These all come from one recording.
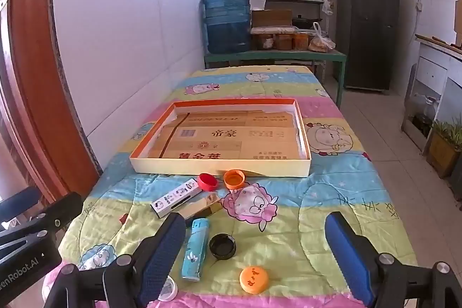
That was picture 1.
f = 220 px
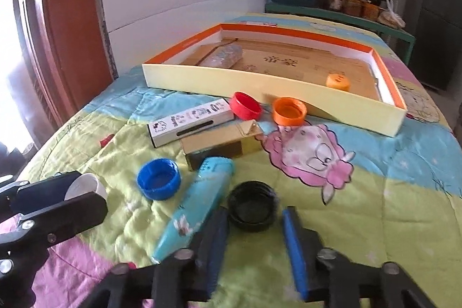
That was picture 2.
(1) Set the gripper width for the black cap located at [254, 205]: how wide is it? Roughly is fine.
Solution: 1 in
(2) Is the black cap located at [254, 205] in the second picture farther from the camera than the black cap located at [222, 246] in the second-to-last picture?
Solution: No
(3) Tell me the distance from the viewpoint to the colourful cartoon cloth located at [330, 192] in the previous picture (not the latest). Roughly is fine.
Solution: 12 in
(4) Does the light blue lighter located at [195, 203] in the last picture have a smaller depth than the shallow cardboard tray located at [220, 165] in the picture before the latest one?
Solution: Yes
